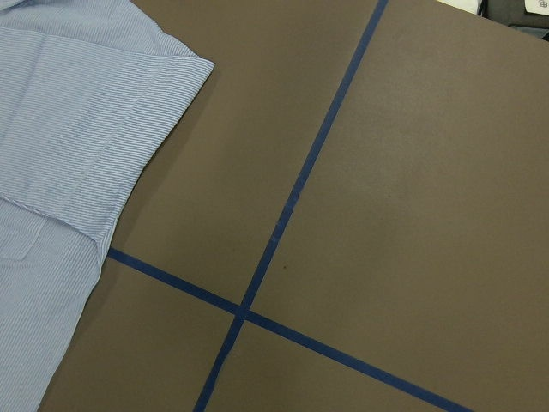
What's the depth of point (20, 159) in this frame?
0.421 m

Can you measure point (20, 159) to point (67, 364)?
0.218 m

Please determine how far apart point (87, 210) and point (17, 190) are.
0.080 m

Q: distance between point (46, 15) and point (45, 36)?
0.028 m

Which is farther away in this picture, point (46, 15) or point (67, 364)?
point (46, 15)

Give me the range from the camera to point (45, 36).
0.448 m

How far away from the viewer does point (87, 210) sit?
0.407 m

